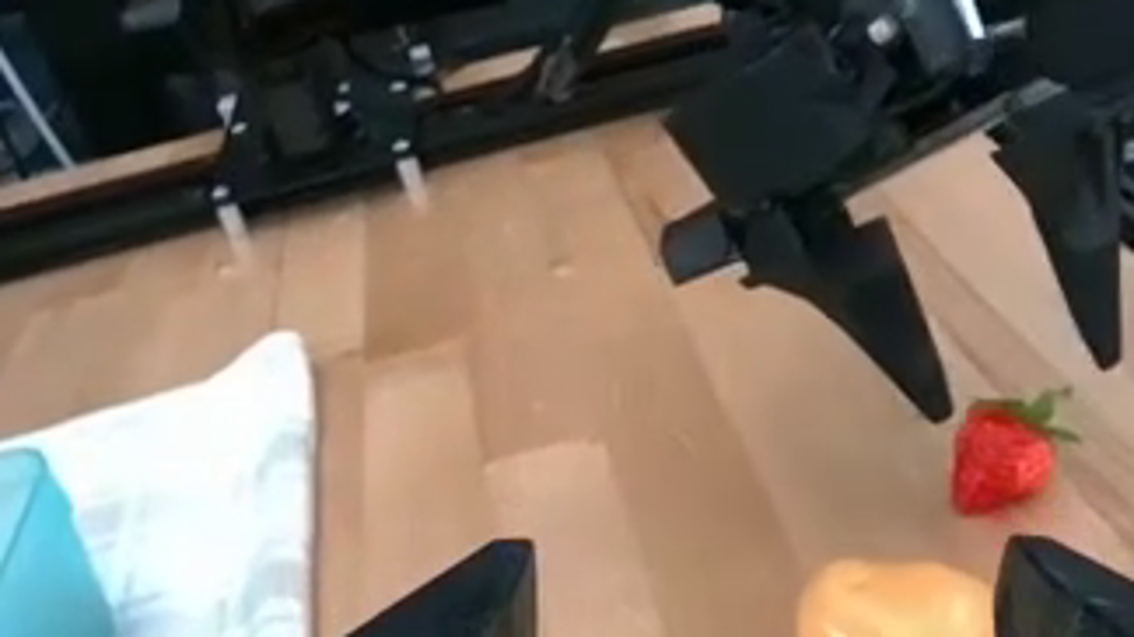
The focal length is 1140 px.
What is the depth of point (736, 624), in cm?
34.4
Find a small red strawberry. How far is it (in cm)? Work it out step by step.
Location: (1002, 442)
Endpoints: (1004, 401), (1019, 501)
Size in the image = √((1019 - 1004)² + (501 - 401)²) = 101 px
True size ≈ 3.2 cm
Distance = focal length · true size / size in the image = 1140 · 3.2 / 101 = 36.1 cm
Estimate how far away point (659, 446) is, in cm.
42.3
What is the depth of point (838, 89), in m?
0.304
